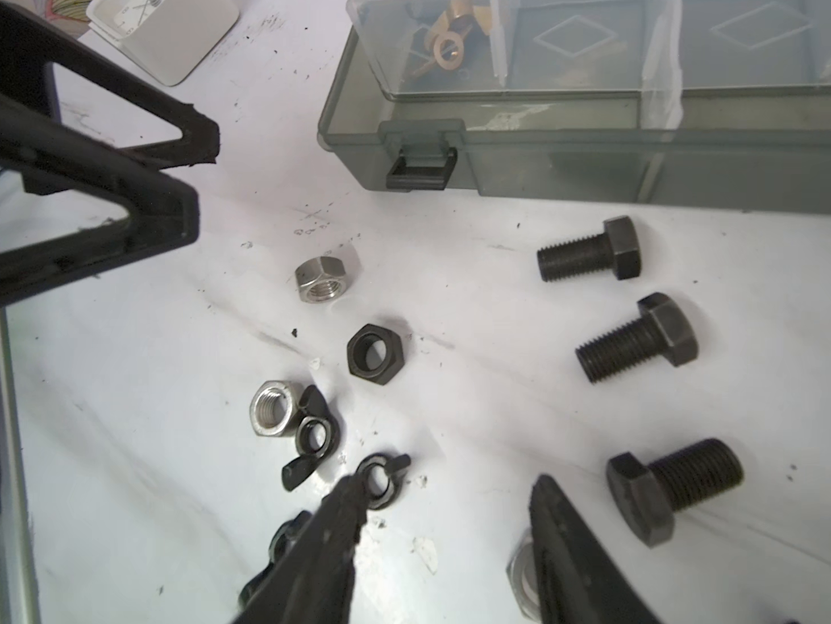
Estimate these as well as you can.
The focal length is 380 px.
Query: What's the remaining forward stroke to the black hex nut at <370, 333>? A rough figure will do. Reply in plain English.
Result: The approach-axis offset between the TCP and the black hex nut at <370, 333> is 3 inches.
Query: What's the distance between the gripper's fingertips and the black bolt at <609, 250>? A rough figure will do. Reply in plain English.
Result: Measured from the fingertips, the black bolt at <609, 250> is 4 inches away.
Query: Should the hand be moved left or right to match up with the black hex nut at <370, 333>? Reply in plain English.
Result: To line up with the black hex nut at <370, 333>, the gripper must shift left.
